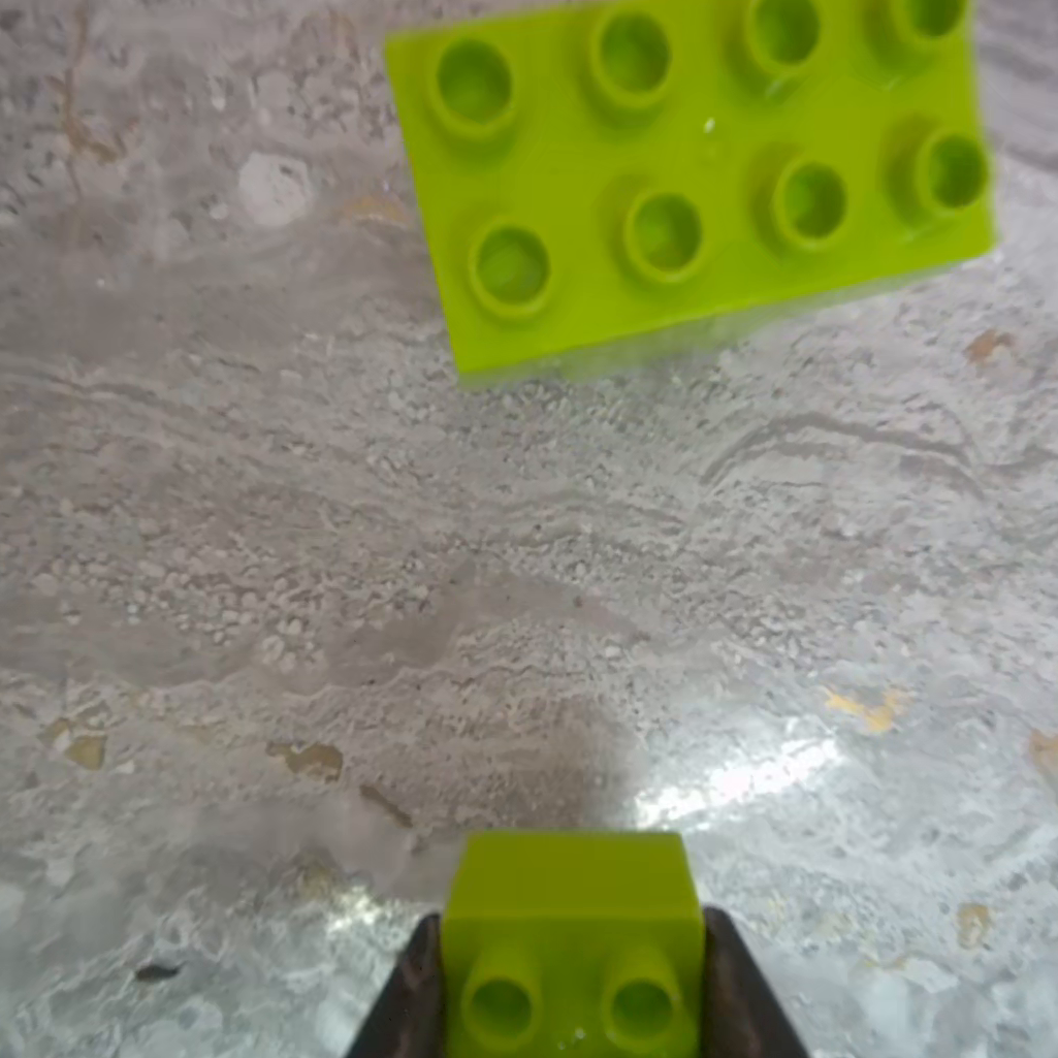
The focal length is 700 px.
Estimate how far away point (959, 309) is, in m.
0.121
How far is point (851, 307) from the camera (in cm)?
11.9
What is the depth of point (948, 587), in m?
0.127
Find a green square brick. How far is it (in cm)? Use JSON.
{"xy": [697, 156], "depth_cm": 7.4}
